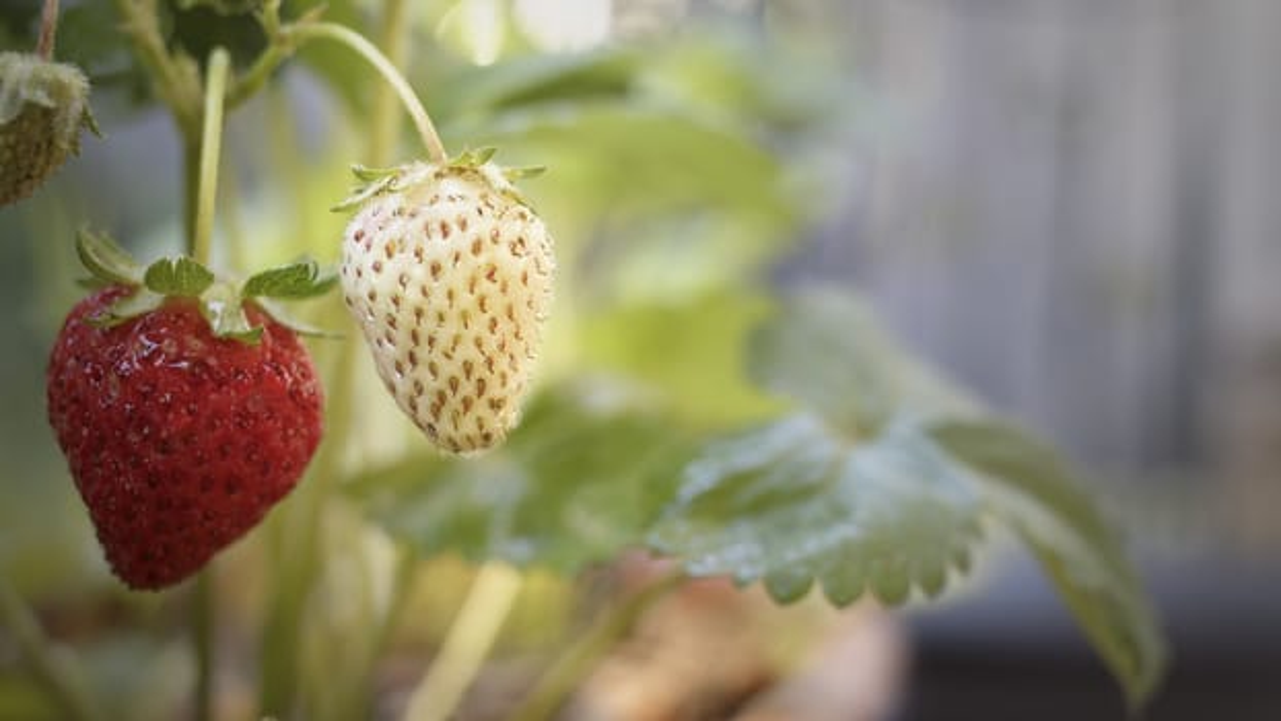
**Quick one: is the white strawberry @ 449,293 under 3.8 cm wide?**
Yes

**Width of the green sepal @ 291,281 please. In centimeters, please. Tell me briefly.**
Approximately 0.3 cm.

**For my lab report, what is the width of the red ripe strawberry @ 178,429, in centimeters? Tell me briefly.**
Around 2.8 cm, I'd say.

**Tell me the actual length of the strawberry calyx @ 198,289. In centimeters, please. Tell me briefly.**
Around 2.6 cm long.

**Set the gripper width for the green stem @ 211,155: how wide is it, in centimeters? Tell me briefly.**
roughly 0.2 cm

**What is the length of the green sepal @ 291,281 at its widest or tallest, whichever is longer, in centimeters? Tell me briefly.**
Around 1.0 cm, longest side.

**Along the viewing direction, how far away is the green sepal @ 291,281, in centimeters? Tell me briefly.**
The depth is 22.0 cm.

